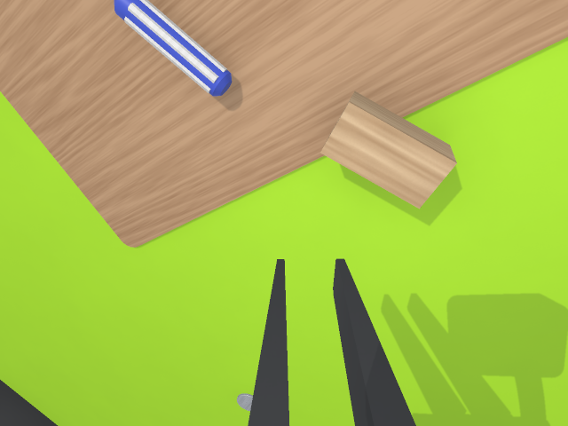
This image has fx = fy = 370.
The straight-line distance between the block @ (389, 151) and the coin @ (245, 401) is 11.3 in.
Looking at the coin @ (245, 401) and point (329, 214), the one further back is the coin @ (245, 401).
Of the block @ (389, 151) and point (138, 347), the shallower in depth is the block @ (389, 151).
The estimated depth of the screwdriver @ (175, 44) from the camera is 7.5 in.
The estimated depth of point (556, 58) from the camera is 6.6 in.
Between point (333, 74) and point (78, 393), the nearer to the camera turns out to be point (333, 74).
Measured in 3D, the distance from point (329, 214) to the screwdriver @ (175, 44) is 5.1 in.
